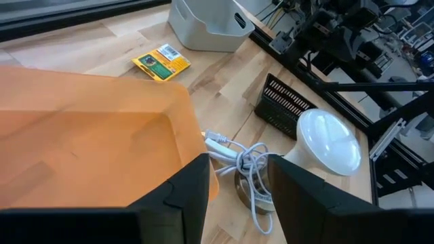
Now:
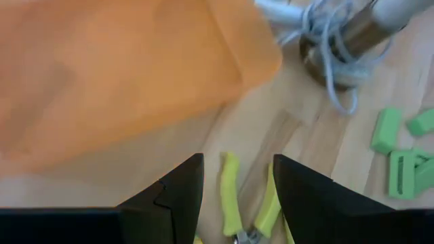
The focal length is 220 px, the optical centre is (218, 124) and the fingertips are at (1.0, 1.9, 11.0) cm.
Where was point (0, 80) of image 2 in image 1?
out of view
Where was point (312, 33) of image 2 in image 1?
[243, 170]
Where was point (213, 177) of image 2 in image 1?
out of view
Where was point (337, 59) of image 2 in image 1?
[257, 191]
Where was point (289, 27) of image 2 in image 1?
[228, 163]
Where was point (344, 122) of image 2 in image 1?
[264, 240]
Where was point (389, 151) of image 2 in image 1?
out of view
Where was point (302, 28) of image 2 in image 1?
[236, 166]
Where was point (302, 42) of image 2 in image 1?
[236, 174]
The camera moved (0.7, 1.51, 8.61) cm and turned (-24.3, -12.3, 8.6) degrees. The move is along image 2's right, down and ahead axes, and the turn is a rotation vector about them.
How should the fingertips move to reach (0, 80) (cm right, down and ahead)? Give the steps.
Match in image 1: out of view, so can't triangulate
Depth by eye ≈ 19.7 cm
Right of the camera ≈ -19.8 cm
Down from the camera ≈ -4.0 cm
From the fingertips = (right, down, depth) - fingertips = (-19.8, -4.0, 19.7) - (1.0, 1.9, 11.0) = (-20.8, -5.9, 8.7) cm
Between the fingers? no
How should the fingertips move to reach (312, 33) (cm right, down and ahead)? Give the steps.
Match in image 1: (243, 170)
Lens distortion: small
Without the rotation = (243, 170) rotated by (24.3, 12.3, -8.6) degrees = (293, 67)
Disparity in y = 67 - 33 = 34 px
Pixels from centre = 67 - 124 = -57 px
Depth = (focal length × move down - pixels from centre × move ahead) / disparity = (220 × 1.51 - (-57) × 8.61) / 34 = (332.2 - (-490.77)) / 34 = 822.97 / 34 = 24.2 cm
Right of the camera = (x - centre x) × depth / focal length = (312 - 218) × 24.2 / 220 = 10.3 cm
Down from the camera = (y - centre y) × depth / focal length = (33 - 124) × 24.2 / 220 = -10.0 cm
From the fingertips = (right, down, depth) - fingertips = (10.3, -10.0, 24.2) - (1.0, 1.9, 11.0) = (9.3, -11.9, 13.2) cm
Between the fingers? no
